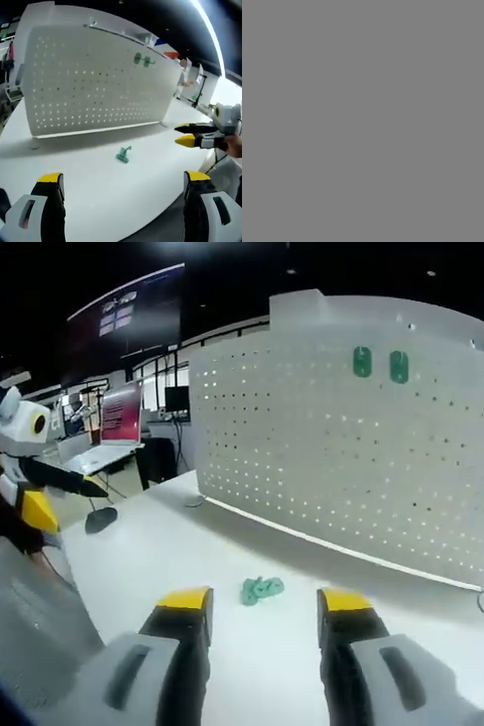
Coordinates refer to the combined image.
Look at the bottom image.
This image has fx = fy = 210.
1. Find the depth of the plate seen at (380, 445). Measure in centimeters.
24.5 cm.
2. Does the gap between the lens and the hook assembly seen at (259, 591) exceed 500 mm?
No.
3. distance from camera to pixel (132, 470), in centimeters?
332.5 cm.
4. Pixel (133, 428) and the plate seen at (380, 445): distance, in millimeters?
735 mm.
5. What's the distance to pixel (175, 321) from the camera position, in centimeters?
48.6 cm.
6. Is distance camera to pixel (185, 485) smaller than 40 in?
Yes.
